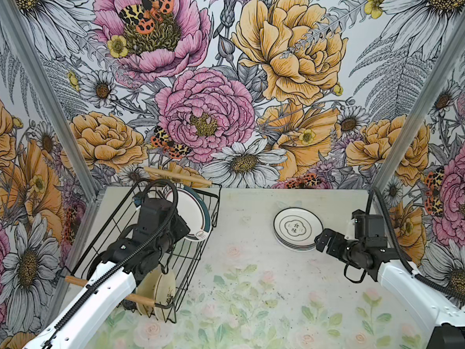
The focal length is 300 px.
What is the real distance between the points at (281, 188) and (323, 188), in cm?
18.4
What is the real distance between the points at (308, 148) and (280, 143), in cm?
11.3
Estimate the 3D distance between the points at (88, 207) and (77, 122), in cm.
36.7
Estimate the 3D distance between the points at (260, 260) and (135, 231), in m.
0.557
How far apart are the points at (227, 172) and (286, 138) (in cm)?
26.4
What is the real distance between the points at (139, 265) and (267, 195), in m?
0.806
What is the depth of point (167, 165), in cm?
117.8
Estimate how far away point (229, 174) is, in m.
1.220
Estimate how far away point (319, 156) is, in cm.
114.8
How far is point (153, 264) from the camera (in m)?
0.565
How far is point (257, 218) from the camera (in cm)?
114.7
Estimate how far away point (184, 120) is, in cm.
103.2
